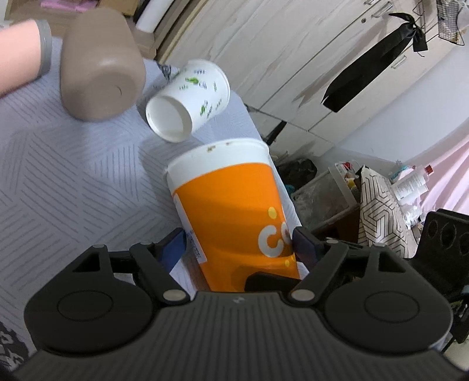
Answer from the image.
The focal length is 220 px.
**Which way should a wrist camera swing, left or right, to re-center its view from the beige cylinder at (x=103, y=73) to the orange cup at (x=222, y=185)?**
right

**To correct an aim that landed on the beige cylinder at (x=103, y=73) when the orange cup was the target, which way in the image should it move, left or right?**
right

